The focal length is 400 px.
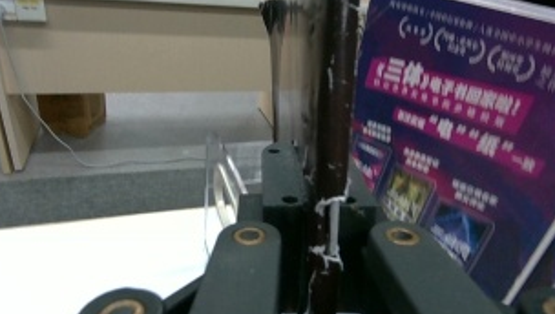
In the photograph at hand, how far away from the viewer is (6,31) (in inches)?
49.75

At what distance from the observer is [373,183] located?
33.4 cm

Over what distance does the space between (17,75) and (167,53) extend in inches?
20.37

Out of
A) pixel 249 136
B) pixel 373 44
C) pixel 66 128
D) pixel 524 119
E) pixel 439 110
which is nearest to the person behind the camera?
pixel 524 119

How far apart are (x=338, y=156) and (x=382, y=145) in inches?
10.29

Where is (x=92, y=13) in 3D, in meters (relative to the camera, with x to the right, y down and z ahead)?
(-0.628, -0.486, 1.312)

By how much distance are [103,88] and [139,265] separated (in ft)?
4.14

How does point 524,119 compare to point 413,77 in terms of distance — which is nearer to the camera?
point 524,119

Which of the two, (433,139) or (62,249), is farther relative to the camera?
(62,249)

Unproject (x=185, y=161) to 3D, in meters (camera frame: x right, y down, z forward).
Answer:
(-0.407, 0.019, 1.745)

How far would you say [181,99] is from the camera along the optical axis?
2.32 m

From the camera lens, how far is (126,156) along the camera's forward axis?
1.72 m

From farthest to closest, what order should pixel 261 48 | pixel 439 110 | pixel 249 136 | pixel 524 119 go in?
pixel 249 136 → pixel 261 48 → pixel 439 110 → pixel 524 119

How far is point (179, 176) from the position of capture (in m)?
1.65

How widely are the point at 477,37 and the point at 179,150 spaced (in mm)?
1679

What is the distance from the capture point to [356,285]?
8.2 cm

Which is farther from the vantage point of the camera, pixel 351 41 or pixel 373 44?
pixel 373 44

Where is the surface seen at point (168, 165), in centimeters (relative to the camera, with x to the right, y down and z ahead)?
(-47.0, 3.5, 170.9)

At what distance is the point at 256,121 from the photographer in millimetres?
2193

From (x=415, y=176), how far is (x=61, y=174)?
1569mm

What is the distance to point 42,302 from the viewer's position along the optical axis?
32.9cm

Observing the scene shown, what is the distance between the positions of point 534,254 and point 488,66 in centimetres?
11.2

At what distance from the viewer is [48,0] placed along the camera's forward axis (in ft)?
4.10
